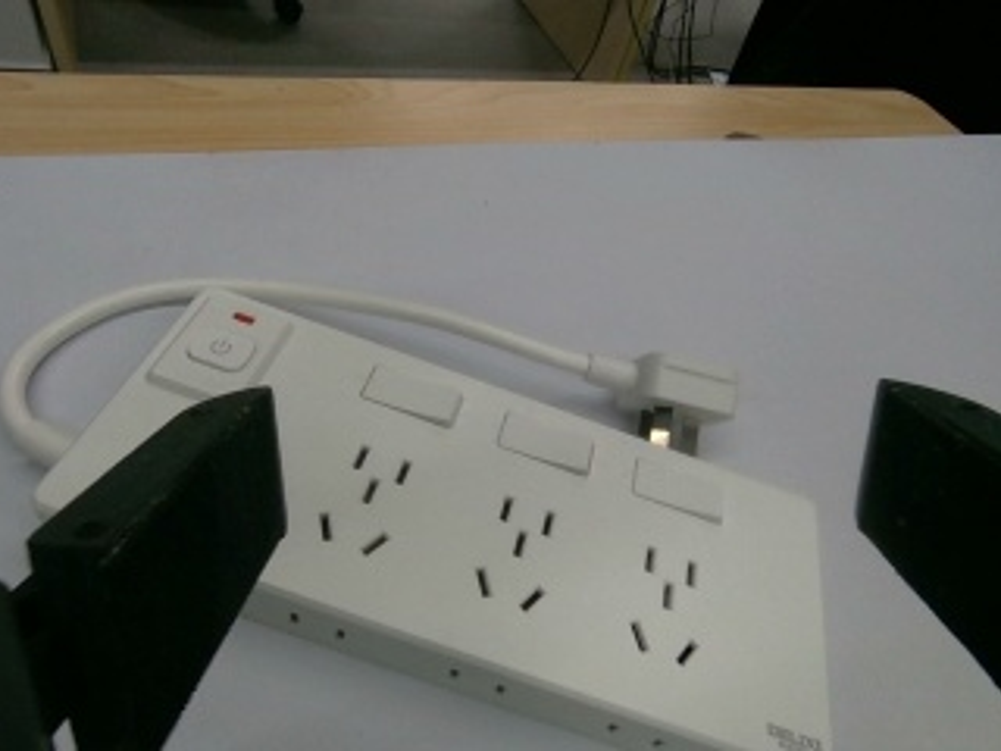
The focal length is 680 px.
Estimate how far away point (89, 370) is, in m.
0.218
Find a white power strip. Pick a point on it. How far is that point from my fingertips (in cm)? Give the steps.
Where the fingertips would meet: pixel (559, 420), depth ≈ 11.4 cm
White power strip: pixel (527, 555), depth ≈ 18.7 cm
Ahead = object depth − fingertip depth = 18.7 − 11.4 = 7.3 cm
Right of the fingertips ≈ -0.3 cm
Down from the fingertips ≈ 4.2 cm
Distance = √(ahead² + right² + down²) = √(7.3² + (-0.3)² + 4.2²) = 8.4 cm
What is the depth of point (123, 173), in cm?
27.7
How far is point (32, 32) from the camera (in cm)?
116.4
